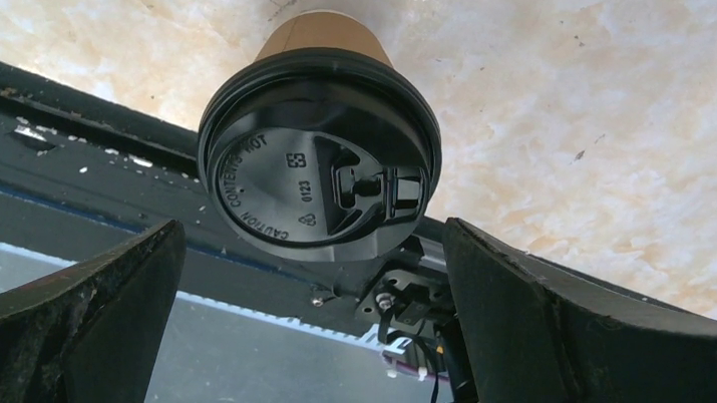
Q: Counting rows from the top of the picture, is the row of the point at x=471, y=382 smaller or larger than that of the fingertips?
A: Larger
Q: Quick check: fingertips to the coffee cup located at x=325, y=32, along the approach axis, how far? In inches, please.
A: 2.8in
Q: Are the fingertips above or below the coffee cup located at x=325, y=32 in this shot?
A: Below
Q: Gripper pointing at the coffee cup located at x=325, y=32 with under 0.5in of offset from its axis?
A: No
